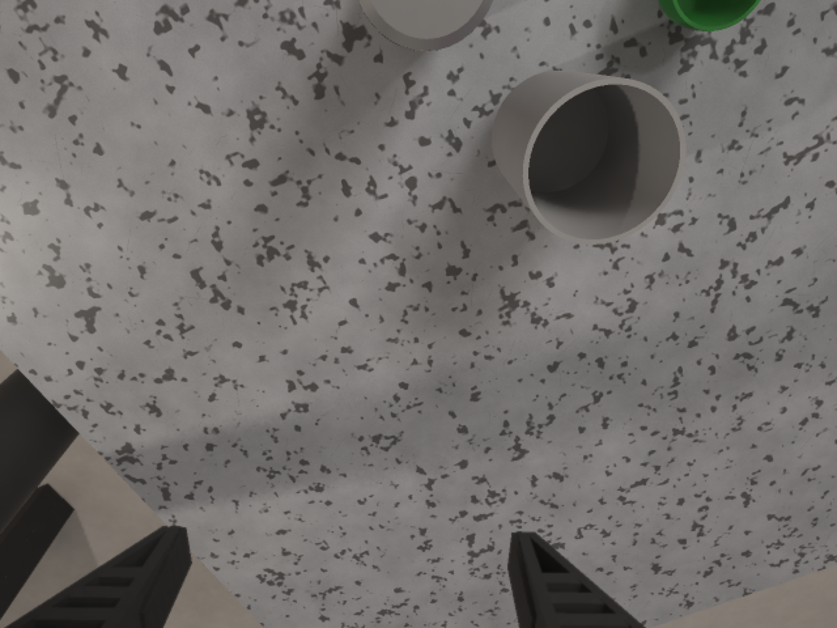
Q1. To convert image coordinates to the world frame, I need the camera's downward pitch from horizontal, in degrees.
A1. 64

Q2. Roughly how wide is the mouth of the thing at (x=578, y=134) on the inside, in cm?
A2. 7

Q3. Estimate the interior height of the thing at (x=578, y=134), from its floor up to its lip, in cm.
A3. 9

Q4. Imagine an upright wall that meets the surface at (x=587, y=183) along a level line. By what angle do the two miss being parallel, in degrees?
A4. 2

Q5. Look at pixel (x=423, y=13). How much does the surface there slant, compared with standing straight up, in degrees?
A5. 90

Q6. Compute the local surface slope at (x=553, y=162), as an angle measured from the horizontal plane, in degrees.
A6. 0

